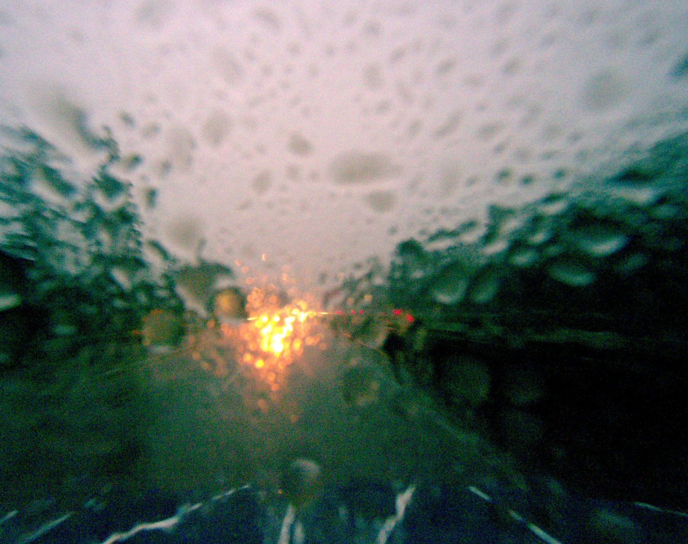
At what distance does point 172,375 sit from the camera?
28.2ft

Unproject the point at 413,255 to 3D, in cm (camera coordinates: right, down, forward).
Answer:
(1520, -331, 8192)

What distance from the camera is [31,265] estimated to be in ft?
138

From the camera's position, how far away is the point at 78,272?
155ft

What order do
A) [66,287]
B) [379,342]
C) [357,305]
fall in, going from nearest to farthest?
1. [379,342]
2. [66,287]
3. [357,305]

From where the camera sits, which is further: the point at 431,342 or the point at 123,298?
the point at 123,298

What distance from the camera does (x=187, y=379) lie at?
7969 mm

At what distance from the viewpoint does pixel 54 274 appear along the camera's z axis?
1790 inches

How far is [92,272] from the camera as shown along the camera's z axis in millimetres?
44221

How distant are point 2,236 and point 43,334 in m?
25.3

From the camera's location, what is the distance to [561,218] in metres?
44.6

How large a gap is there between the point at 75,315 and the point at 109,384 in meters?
40.6

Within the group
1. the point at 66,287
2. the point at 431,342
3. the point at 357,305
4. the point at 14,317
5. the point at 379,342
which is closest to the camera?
the point at 431,342

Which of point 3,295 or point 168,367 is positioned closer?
point 168,367

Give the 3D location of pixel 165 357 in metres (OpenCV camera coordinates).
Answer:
(-7.20, 3.42, 12.62)

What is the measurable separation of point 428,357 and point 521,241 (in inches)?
1599

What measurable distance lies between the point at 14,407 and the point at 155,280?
43.8m

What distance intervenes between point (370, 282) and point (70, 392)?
7741 mm

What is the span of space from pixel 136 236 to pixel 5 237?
629 inches

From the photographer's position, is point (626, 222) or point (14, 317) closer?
point (14, 317)

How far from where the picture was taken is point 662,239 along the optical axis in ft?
120

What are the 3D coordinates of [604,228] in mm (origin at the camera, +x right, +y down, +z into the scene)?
(30844, -4719, 46770)

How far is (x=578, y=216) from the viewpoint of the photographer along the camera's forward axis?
46972 millimetres
